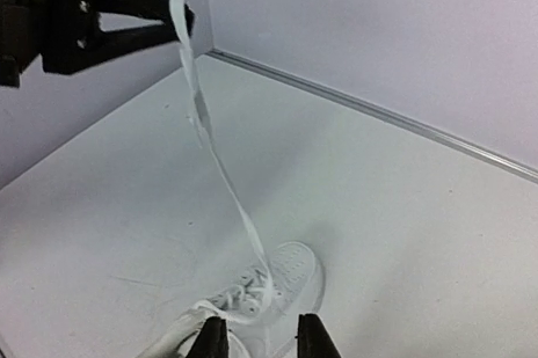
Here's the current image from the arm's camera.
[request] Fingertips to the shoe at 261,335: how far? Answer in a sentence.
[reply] The Euclidean distance from the gripper fingertips to the shoe at 261,335 is 13.1 inches.
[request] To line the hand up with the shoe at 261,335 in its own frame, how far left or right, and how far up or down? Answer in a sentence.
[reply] The in-plane displacement from the gripper axis to the shoe at 261,335 amounts to 0.2 inches left and 10.9 inches down.
